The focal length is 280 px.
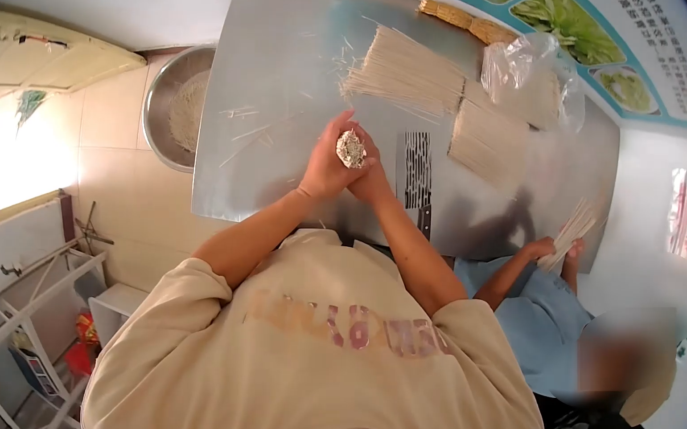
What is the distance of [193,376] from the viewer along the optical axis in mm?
170

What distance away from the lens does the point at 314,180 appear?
44.5 cm

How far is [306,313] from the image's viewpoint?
0.979ft

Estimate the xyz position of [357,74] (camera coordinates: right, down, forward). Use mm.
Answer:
(37, -338, 600)

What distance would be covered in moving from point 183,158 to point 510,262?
154.4cm

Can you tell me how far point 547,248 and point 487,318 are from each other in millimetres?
453

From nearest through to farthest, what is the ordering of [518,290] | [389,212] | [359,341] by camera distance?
1. [359,341]
2. [389,212]
3. [518,290]

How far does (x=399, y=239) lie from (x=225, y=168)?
455 mm

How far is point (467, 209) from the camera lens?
1294 millimetres

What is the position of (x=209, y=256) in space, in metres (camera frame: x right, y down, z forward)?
(-0.197, 0.061, 0.367)

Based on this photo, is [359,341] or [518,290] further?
[518,290]

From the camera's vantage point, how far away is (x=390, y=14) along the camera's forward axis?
0.57 meters

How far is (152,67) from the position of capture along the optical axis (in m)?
1.14

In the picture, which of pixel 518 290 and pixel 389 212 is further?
pixel 518 290

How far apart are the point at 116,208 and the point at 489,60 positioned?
1.96m

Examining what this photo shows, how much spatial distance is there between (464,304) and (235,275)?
35.9 centimetres

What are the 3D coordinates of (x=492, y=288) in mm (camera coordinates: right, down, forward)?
(370, 178, 590)

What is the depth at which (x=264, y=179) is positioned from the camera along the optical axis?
2.144ft

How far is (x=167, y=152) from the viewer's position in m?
1.27

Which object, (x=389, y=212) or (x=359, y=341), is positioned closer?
(x=359, y=341)

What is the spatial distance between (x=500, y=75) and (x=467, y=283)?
60.2 centimetres

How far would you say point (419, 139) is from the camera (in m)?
0.66

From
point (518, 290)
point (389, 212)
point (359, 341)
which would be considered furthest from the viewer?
point (518, 290)
